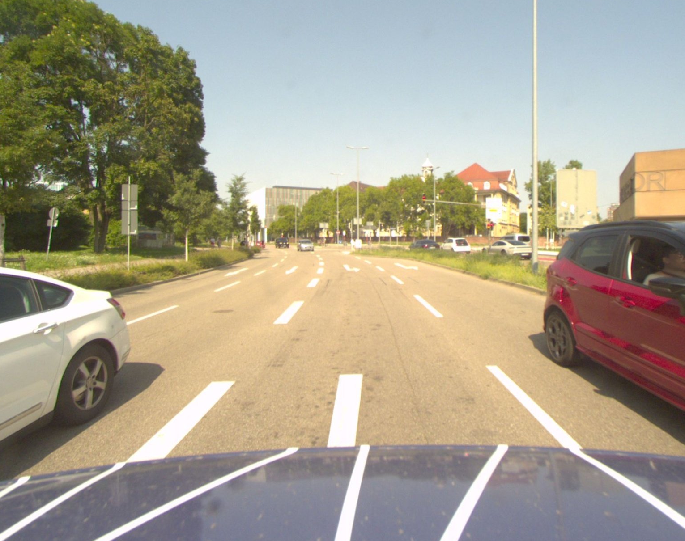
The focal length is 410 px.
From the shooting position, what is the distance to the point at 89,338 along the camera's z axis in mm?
3828

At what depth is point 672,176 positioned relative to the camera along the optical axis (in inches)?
1057

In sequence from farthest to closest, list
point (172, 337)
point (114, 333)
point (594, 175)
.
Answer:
1. point (594, 175)
2. point (172, 337)
3. point (114, 333)

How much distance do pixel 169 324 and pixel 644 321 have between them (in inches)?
329

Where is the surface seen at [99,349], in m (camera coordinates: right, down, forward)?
(-2.22, 0.71, 3.94)

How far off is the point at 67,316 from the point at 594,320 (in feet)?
15.6

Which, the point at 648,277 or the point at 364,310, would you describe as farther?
the point at 364,310

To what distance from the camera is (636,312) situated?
3206 mm

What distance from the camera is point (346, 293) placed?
41.2ft

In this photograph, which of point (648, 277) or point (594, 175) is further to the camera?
point (594, 175)

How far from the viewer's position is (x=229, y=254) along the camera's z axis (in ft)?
95.2

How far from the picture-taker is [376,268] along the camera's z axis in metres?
21.7

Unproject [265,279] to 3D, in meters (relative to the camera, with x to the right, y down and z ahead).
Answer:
(-3.30, 0.34, 17.96)

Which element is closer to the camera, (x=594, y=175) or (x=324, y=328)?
(x=324, y=328)

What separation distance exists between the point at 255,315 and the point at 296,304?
145cm

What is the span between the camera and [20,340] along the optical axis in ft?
10.5

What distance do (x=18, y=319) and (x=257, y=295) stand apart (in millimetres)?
9709

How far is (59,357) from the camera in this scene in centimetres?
345

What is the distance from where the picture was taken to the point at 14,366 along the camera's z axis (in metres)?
3.04

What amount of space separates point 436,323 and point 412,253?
20.9m

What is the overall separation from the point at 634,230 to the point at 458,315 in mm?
31163

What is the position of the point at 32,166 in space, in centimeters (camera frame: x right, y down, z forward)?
(-761, -259, 1035)

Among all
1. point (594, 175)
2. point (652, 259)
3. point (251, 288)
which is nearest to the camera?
point (652, 259)
